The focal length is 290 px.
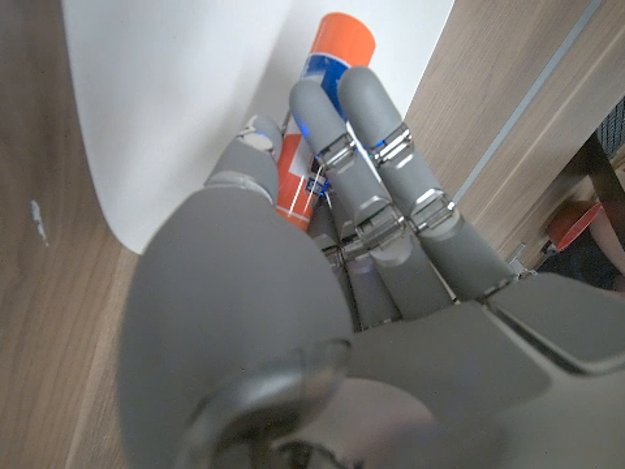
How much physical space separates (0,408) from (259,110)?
282 mm

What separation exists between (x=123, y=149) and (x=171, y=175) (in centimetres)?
2.6

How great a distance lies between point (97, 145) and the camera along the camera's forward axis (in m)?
0.143

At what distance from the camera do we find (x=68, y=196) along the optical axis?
0.533 ft

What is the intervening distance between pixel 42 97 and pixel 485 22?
311 mm

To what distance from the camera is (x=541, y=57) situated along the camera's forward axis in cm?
31.7

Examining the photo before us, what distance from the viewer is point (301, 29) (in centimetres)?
17.1

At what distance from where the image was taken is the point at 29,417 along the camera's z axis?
228mm

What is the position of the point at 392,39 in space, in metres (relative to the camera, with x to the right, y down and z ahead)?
(0.053, -0.117, 0.197)

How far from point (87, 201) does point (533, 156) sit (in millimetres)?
539

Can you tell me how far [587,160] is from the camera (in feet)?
2.334

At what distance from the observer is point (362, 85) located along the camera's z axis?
103mm

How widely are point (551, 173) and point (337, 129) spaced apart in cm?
56.8

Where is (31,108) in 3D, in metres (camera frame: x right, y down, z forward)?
(-0.132, -0.054, 0.137)

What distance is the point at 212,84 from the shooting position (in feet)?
0.532

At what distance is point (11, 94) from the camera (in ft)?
0.430

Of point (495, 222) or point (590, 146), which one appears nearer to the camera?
point (495, 222)

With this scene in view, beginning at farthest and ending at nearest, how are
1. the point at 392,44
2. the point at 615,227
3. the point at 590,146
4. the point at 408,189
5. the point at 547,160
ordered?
the point at 615,227 → the point at 590,146 → the point at 547,160 → the point at 392,44 → the point at 408,189

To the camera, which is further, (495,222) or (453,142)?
(495,222)

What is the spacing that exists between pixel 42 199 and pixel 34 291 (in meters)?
0.062

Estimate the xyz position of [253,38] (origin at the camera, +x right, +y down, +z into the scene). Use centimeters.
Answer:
(-3.2, -9.8, 16.2)

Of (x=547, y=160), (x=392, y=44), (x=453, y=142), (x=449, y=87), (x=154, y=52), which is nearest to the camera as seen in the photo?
(x=154, y=52)

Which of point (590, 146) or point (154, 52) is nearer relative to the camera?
point (154, 52)
